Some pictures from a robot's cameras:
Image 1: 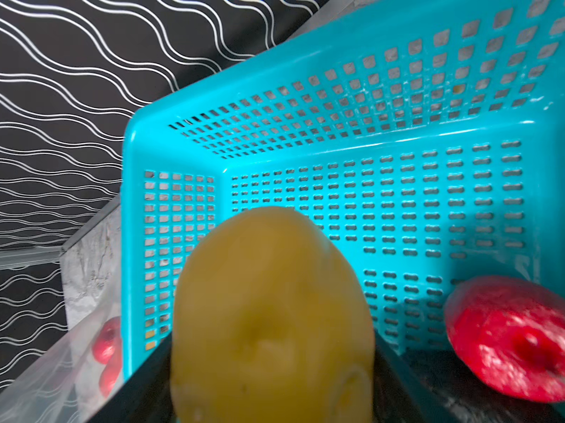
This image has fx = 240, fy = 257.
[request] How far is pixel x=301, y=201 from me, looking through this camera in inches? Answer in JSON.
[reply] {"result_in": 9.5}
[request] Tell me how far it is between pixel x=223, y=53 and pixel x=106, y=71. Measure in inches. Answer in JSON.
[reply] {"result_in": 5.1}
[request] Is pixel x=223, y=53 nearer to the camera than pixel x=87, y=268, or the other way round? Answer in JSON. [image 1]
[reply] {"result": "pixel x=223, y=53"}
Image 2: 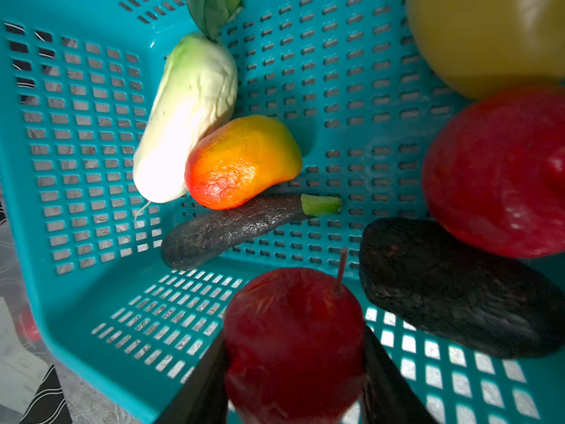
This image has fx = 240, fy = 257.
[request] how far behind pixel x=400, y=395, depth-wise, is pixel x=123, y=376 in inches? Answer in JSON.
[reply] {"result_in": 3.1}
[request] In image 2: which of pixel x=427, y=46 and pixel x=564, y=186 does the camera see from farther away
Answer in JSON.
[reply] {"result": "pixel x=427, y=46"}
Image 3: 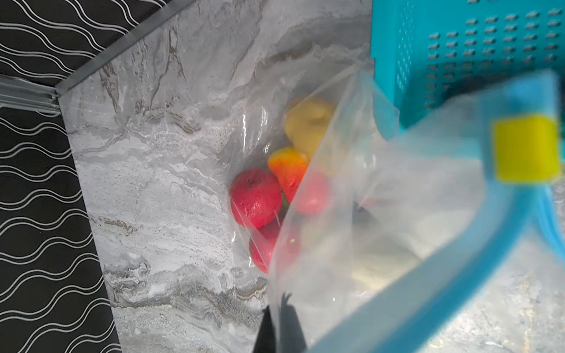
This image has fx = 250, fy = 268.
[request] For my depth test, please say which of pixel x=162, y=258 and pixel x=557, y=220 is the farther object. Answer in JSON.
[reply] {"result": "pixel x=162, y=258"}
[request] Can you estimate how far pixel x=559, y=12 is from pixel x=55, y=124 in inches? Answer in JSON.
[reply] {"result_in": 29.1}
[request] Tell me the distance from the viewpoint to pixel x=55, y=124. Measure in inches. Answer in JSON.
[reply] {"result_in": 19.2}
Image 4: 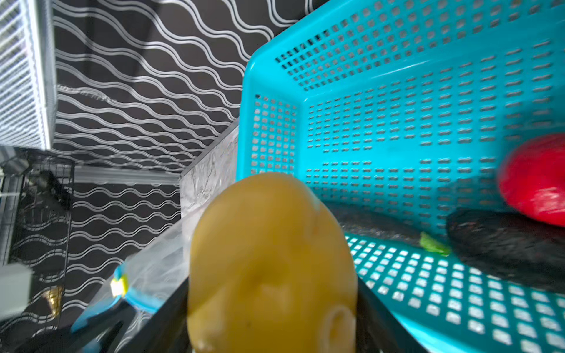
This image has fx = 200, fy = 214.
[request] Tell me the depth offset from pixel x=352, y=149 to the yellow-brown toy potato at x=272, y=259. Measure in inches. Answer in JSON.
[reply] {"result_in": -8.2}
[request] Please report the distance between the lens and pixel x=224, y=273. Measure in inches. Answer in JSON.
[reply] {"result_in": 2.6}
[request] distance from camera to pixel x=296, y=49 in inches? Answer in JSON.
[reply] {"result_in": 9.9}
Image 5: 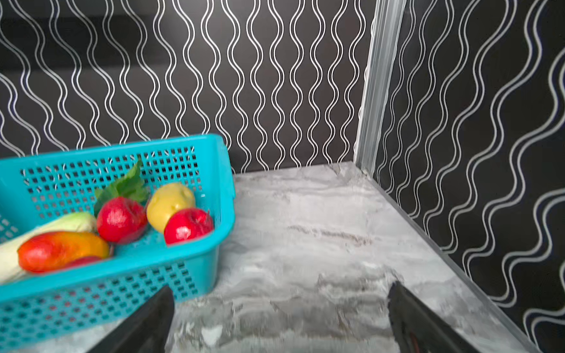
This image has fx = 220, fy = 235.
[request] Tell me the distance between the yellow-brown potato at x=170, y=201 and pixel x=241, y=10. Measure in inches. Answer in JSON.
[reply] {"result_in": 13.3}
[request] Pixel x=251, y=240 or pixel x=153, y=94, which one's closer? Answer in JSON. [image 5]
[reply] {"result": "pixel x=251, y=240"}
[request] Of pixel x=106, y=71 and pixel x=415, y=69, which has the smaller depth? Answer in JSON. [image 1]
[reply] {"result": "pixel x=415, y=69"}
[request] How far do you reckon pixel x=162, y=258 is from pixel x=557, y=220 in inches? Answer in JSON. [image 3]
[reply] {"result_in": 18.3}
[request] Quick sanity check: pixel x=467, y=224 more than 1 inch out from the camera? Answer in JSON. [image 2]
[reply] {"result": true}
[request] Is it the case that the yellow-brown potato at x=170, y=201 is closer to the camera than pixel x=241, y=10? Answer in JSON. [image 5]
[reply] {"result": true}
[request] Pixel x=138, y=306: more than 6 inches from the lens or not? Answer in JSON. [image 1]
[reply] {"result": true}
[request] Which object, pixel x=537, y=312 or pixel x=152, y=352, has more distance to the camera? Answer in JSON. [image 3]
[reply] {"result": "pixel x=152, y=352"}
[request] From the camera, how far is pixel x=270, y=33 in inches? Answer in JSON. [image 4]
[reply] {"result_in": 13.4}
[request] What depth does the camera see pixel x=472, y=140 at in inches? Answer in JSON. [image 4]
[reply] {"result_in": 7.5}
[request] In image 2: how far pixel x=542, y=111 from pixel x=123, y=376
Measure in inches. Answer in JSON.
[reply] {"result_in": 8.6}
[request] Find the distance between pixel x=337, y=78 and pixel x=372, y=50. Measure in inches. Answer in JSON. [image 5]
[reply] {"result_in": 3.5}
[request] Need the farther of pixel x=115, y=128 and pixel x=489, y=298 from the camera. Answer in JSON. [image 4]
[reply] {"result": "pixel x=115, y=128"}
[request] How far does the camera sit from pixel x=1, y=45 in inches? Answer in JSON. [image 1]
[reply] {"result_in": 7.6}
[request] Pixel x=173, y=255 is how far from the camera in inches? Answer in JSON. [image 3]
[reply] {"result_in": 14.5}
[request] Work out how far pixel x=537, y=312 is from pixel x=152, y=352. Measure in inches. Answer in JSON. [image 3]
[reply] {"result_in": 19.4}
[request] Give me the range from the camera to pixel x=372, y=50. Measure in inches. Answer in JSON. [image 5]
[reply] {"result_in": 18.0}
